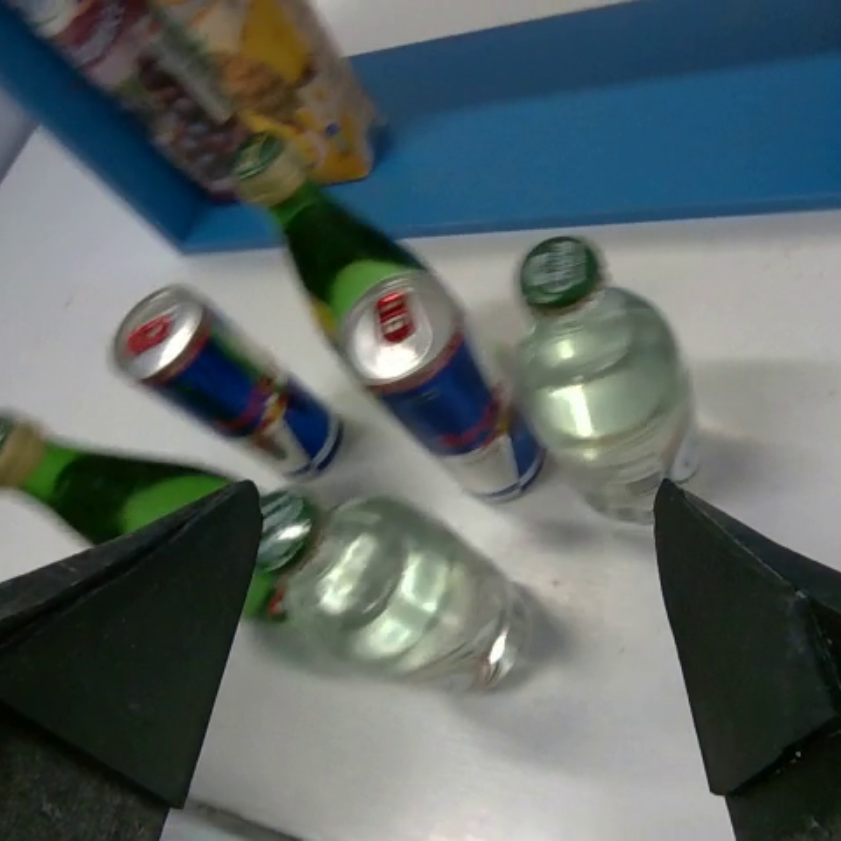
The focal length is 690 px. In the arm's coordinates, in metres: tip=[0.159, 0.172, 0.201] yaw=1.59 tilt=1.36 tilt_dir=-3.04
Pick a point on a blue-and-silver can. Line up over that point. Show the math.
Blue-and-silver can: pixel (174, 342)
Where the gripper would land: (614, 645)
Error right in the image ≈ -0.167 m
Error up in the image ≈ 0.119 m
Image right, in the arm's axes = (cos(yaw), sin(yaw)) = (cos(1.59), sin(1.59)) = (-0.019, 1.000)
Image up, in the arm's axes = (-sin(yaw), cos(yaw)) = (-1.000, -0.019)
Move = error right * image right + error up * image up = -0.167 * (-0.019, 1.000) + 0.119 * (-1.000, -0.019) = (-0.116, -0.169) m
Target = tip + move = (0.159, 0.172) + (-0.116, -0.169) = (0.043, 0.003) m
Length of the move = sqrt((-0.116)^2 + (-0.169)^2) = 0.205 m
Already lined up (within 0.02 m)? 0.205 >= 0.02, so no
